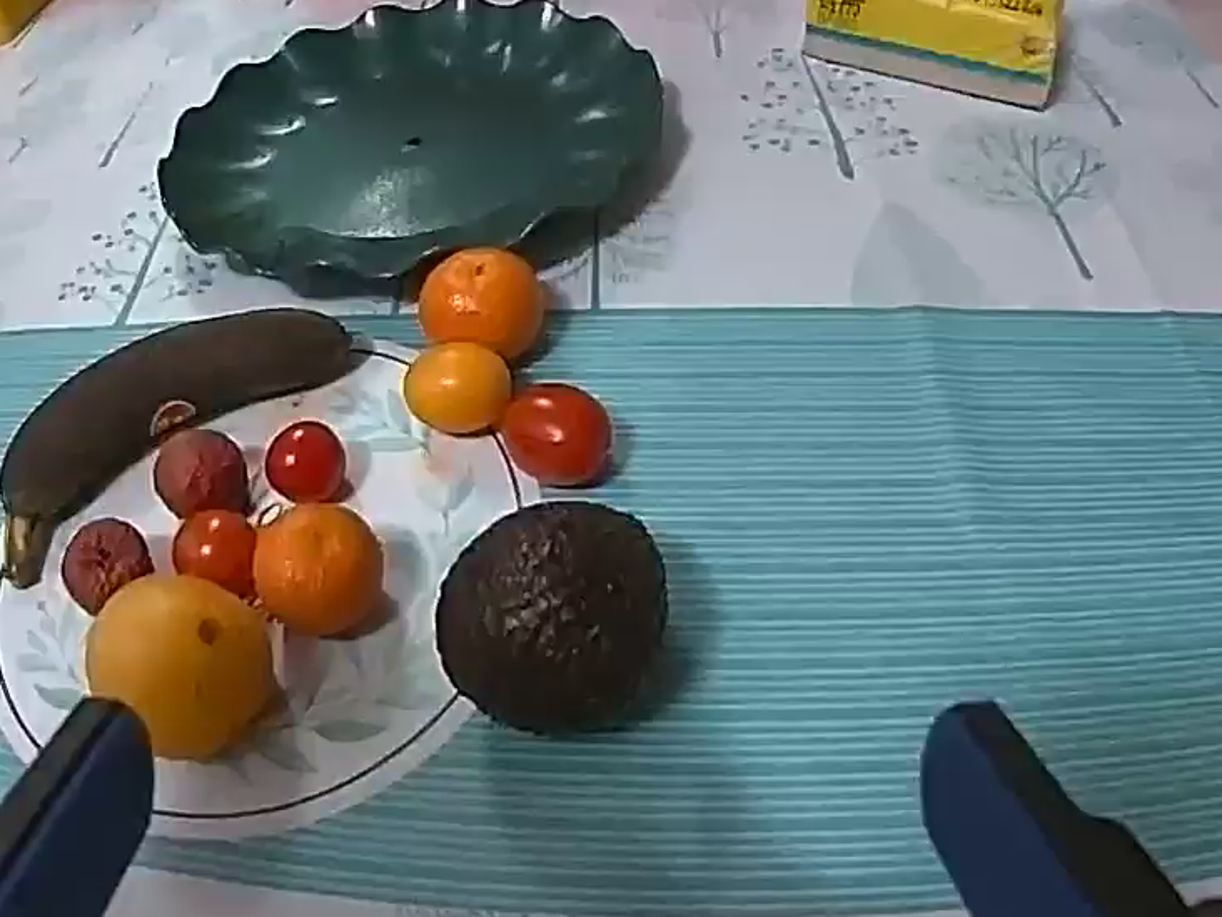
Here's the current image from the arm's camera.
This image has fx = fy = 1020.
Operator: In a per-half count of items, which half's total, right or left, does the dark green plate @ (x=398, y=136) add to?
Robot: left
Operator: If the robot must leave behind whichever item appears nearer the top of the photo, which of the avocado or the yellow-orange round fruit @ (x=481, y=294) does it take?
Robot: the avocado
